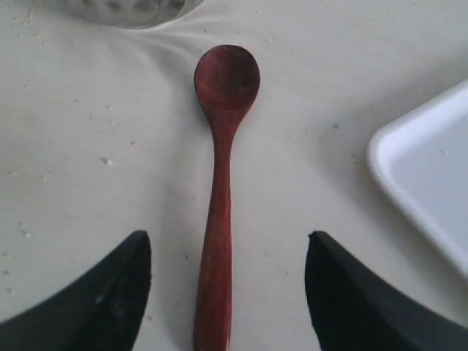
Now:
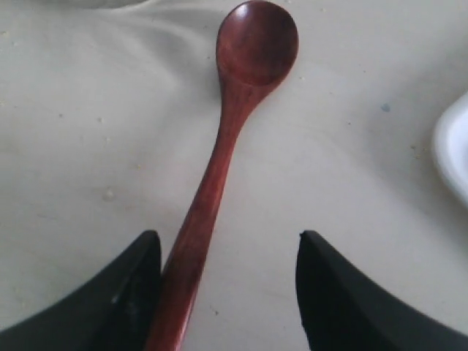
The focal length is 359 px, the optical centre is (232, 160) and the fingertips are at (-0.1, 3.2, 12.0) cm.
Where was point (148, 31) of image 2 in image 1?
[154, 48]
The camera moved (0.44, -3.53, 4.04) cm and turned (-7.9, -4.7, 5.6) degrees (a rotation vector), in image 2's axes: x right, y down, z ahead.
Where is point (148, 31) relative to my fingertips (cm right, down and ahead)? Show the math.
Same point in image 1: (154, 48)
Lens distortion: small
Without the rotation = (154, 48) rotated by (7.9, 4.7, -5.6) degrees = (168, 0)
Shift in y = 0 − 31 = -31 px
Pixels from centre = 0 − 160 = -160 px
Depth = (focal length × move down − pixels from centre × move ahead) ÷ shift = (359 × (-3.53) − (-160) × 4.04) ÷ (-31) = (-1267.27 − (-646.4)) ÷ (-31) = -620.87 ÷ (-31) = 20.0 cm
Right of the camera = (x − centre x) × depth ÷ focal length = (148 − 232) × 20.0 ÷ 359 = -4.7 cm
Down from the camera = (y − centre y) × depth ÷ focal length = (31 − 160) × 20.0 ÷ 359 = -7.2 cm
From the fingertips = (right, down, depth) − fingertips = (-4.7, -7.2, 20.0) − (-0.1, 3.2, 12.0) = (-4.6, -10.4, 8.0) cm
Is that point where the fingertips would close? no
